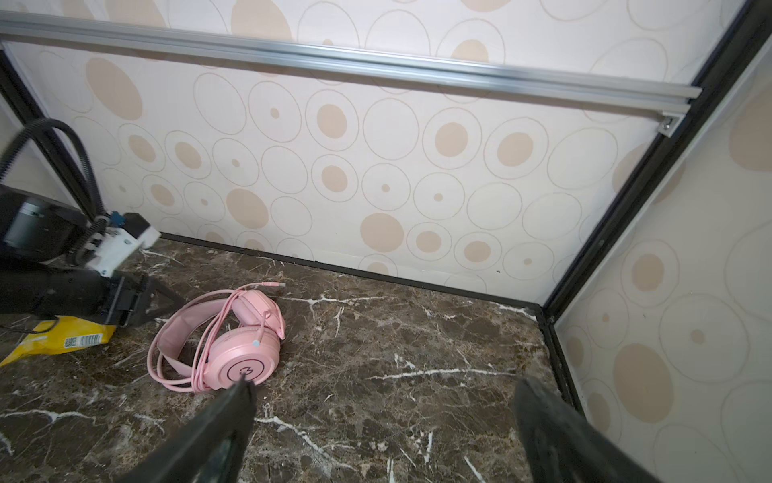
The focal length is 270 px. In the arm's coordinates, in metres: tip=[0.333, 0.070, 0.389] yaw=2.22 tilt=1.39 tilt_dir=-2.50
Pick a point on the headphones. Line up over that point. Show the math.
Headphones: at (242, 353)
Going straight down, the gripper lands: below the image
Offset right in the image ~ -0.187 m
Offset up in the image ~ 0.180 m
Image right, in the arm's axes = (cos(yaw), sin(yaw)) = (cos(2.22), sin(2.22)) = (-0.605, 0.797)
Image up, in the arm's axes = (-sin(yaw), cos(yaw)) = (-0.797, -0.605)
Move = offset right * image right + offset up * image up = -0.187 * (-0.605, 0.797) + 0.180 * (-0.797, -0.605) = (-0.030, -0.258) m
New position = tip + move = (0.333, 0.070) + (-0.030, -0.258) = (0.303, -0.188) m
Length of the move = sqrt((-0.030)**2 + (-0.258)**2) = 0.260 m
Lined up before moving (within 0.02 m)? 0.260 >= 0.02, so no
